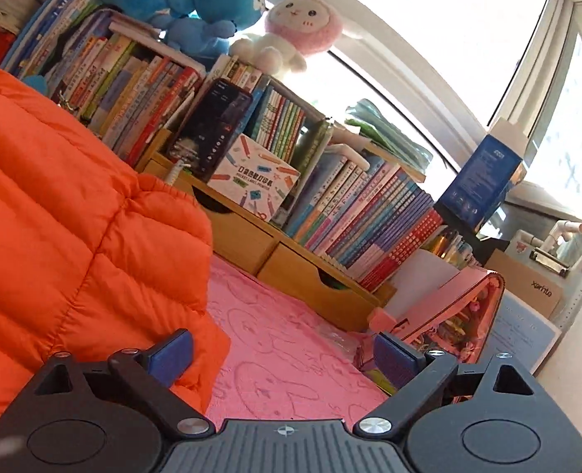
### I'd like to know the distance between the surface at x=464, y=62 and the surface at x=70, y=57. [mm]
937 mm

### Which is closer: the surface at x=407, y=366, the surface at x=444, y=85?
the surface at x=407, y=366

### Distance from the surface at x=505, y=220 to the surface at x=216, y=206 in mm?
693 mm

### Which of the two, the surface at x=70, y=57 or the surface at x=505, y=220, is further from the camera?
the surface at x=505, y=220

